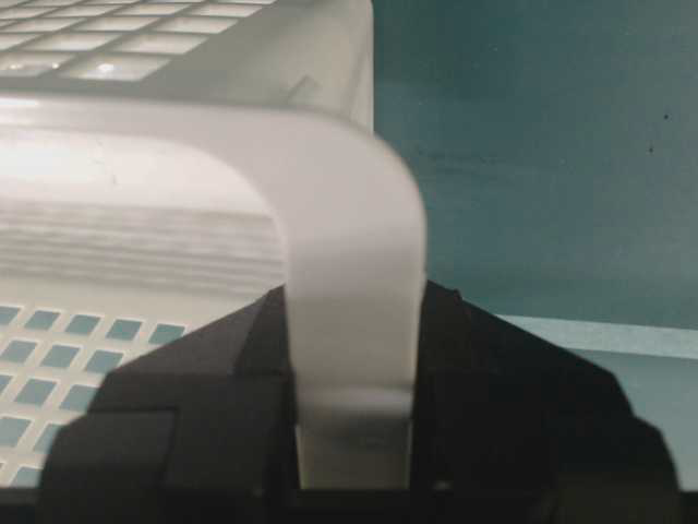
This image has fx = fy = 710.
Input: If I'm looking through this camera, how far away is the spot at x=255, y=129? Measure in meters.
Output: 0.086 m
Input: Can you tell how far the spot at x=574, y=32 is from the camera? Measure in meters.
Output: 0.179 m
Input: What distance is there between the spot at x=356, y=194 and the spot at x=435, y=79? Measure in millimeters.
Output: 113 mm
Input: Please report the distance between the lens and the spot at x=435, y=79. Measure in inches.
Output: 7.6 in
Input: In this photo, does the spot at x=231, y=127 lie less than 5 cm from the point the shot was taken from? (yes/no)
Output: no
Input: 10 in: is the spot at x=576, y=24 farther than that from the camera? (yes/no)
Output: no
